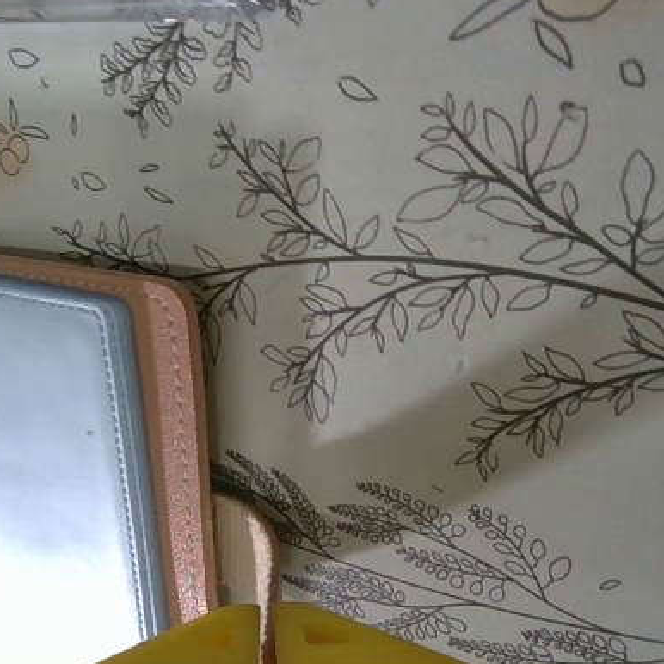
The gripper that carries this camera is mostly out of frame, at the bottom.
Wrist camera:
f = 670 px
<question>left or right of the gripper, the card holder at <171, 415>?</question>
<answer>Confirmed: left.</answer>
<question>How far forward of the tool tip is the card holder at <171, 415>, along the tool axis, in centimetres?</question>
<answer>Still 3.2 centimetres.</answer>
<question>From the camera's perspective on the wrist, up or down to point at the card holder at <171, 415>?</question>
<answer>Go up to aim at the card holder at <171, 415>.</answer>
